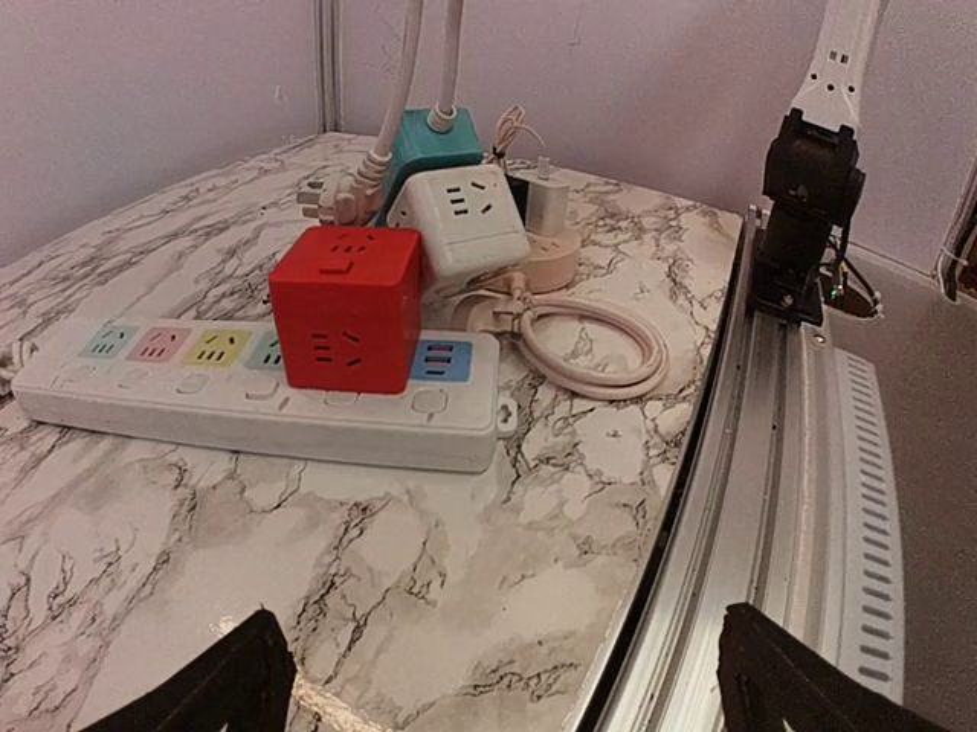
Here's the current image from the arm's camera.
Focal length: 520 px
Seen from the wrist camera, if the arm fetches the red cube adapter and brings it back to the gripper's starting point, is the trip back a move to the left?
A) no B) yes
A

If this picture were rotated 180 degrees, would the white power strip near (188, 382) end up to the left or right of the red cube adapter?
A) left B) right
B

